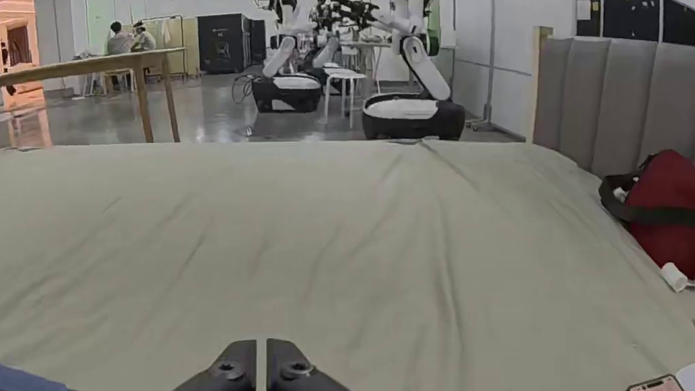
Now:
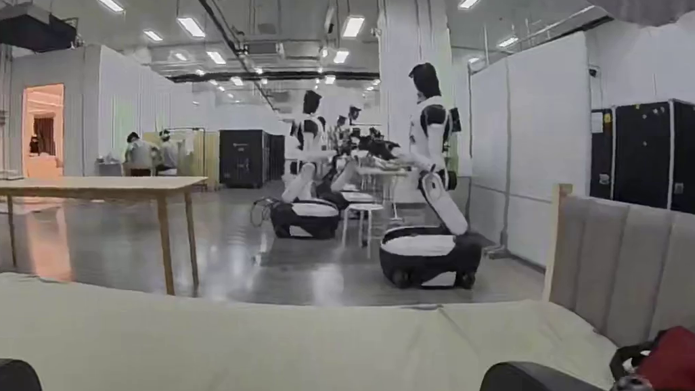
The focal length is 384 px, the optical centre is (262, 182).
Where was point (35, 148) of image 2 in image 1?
[10, 57]
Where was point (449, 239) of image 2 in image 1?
[432, 104]
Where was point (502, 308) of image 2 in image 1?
[486, 147]
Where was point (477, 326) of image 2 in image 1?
[461, 156]
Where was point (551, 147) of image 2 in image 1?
[535, 21]
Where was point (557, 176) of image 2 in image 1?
hidden
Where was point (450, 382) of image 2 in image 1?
[432, 194]
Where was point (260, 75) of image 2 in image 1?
out of view
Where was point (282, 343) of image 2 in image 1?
[259, 167]
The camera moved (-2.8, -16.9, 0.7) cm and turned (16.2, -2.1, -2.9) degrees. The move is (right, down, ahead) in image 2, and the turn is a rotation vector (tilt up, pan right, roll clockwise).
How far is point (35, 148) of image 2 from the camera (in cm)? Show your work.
Match in image 1: (10, 57)
Lens distortion: too large to triangulate
Estimated depth ≈ 719.6 cm
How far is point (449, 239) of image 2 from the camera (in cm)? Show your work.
Match in image 1: (432, 104)
Lens distortion: too large to triangulate
Estimated depth ≈ 233.5 cm
